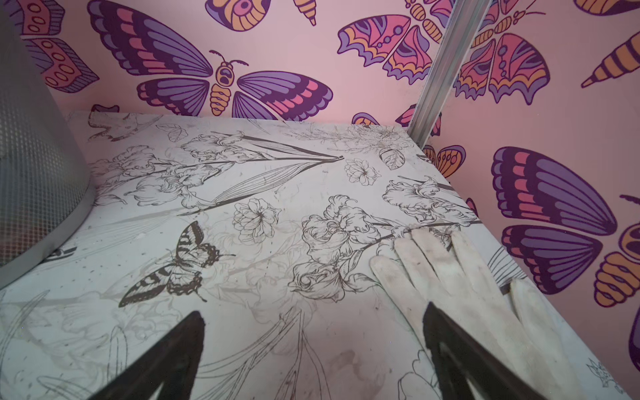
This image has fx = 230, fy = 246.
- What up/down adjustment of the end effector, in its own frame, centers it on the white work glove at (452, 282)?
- 8.5 centimeters down
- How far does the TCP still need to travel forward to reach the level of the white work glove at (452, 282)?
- around 10.4 centimeters
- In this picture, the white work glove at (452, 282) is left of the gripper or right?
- right
